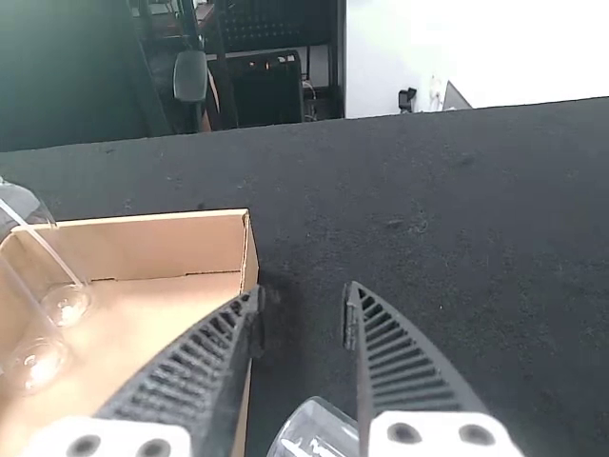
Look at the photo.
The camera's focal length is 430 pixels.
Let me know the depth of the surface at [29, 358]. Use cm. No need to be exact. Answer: 25 cm
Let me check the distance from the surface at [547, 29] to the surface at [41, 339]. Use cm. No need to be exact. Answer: 91 cm
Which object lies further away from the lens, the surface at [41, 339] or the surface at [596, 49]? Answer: the surface at [596, 49]
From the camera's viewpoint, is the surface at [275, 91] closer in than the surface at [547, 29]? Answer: no
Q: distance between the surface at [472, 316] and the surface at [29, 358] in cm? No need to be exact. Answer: 26 cm
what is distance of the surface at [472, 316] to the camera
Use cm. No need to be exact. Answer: 25 cm
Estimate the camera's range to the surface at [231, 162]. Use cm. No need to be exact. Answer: 41 cm
